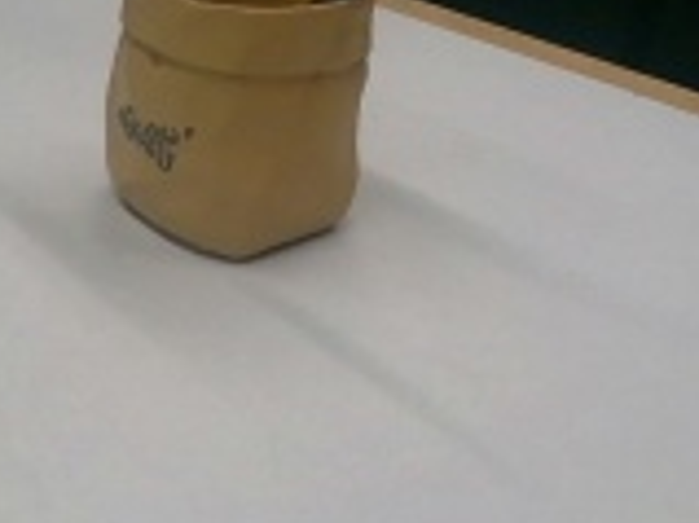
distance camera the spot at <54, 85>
41cm
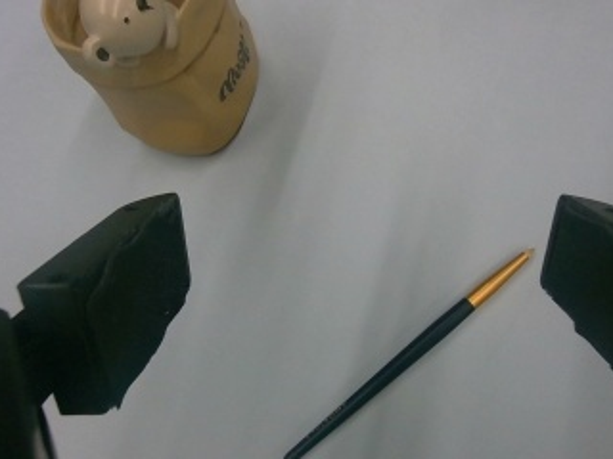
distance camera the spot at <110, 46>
15cm
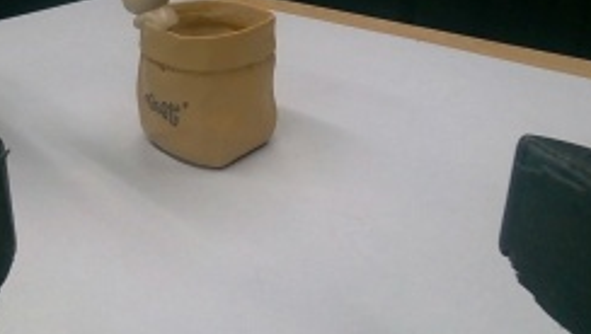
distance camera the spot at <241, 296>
22cm
